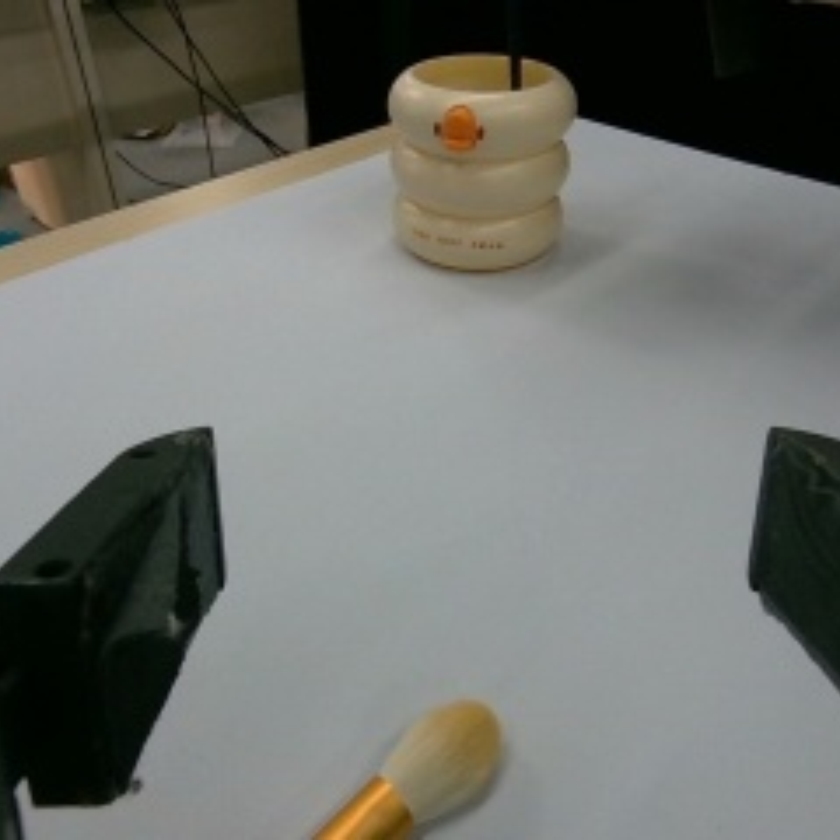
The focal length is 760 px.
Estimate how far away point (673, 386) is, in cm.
35.7
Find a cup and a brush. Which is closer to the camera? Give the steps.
Cup: pixel (481, 159), depth: about 39.7 cm
Brush: pixel (435, 775), depth: about 20.0 cm
Compare the depths: 20.0 < 39.7
Closer: brush
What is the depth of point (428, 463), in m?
0.316
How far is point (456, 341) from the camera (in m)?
0.388
